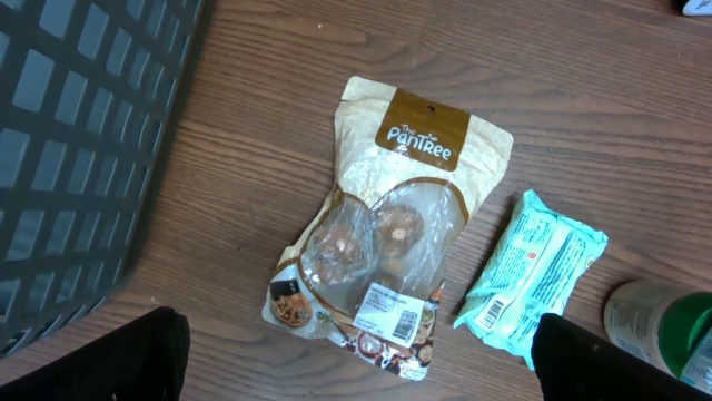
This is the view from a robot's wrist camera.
Would a small rightward step of the gripper, as seen by the wrist camera, shrink its side-to-side gap to the green packet at 550,246?
yes
If the green packet at 550,246 and the white sticker at 389,311 exchange spots in this image, where does the green packet at 550,246 sit relative to the white sticker at 389,311, left or right?
left
Scanning the photo from top to bottom, do you reach the white sticker at 389,311 after the green packet at 550,246?
yes
If the goal is to get the grey basket at 95,54 nearer the photo's vertical midline, should I tap its left or right side?
left
Would panning the wrist camera slightly right bring the grey basket at 95,54 nearer the image centre?
no
